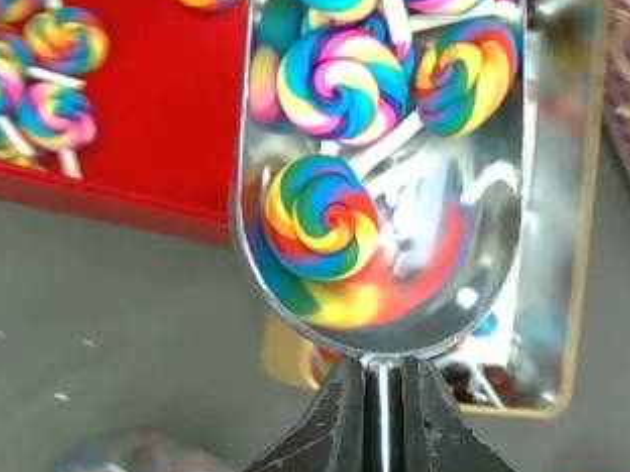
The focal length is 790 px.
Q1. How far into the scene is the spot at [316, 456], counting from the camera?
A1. 9.6 centimetres.

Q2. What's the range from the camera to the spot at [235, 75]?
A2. 32.5 centimetres.

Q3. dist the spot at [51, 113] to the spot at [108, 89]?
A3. 2.9 centimetres.

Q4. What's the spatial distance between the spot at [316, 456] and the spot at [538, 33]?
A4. 31.5 centimetres.

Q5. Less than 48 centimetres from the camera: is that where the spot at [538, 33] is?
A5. Yes.

